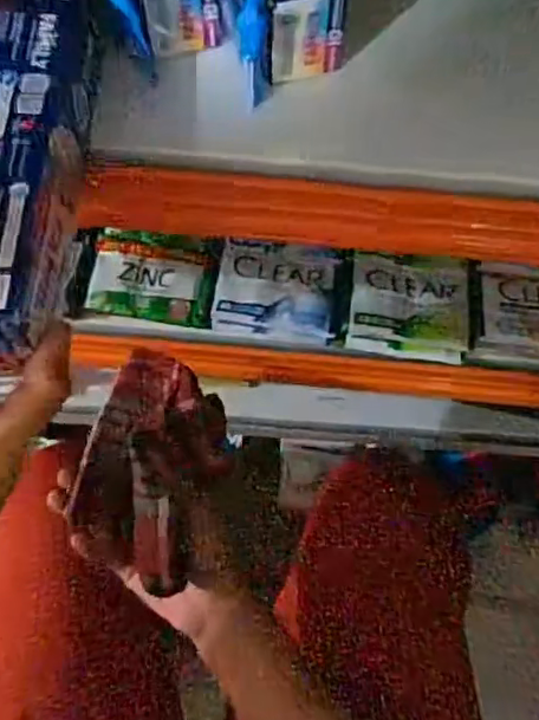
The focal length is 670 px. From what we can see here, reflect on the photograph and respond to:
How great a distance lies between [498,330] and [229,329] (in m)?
0.192

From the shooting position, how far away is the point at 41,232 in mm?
257

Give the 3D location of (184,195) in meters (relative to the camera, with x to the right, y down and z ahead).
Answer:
(-0.050, -0.097, 0.394)

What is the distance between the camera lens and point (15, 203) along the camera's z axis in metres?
0.249

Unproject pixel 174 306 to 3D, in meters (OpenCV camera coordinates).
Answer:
(-0.071, -0.040, 0.492)

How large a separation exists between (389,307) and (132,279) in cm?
19.0

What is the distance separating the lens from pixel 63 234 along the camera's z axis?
27.8 cm

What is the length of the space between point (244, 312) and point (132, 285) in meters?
0.086

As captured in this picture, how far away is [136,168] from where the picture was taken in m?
0.366

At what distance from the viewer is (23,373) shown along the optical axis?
245 mm

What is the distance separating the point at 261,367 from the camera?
20.75 inches

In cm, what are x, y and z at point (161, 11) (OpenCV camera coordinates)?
(-5.1, -16.4, 31.4)

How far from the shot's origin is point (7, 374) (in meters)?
0.243

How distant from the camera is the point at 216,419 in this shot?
0.485 m

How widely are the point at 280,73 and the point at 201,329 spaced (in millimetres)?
210

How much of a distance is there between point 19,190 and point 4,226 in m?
0.016

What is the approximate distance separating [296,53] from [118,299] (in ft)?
0.770

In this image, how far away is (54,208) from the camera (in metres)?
0.269
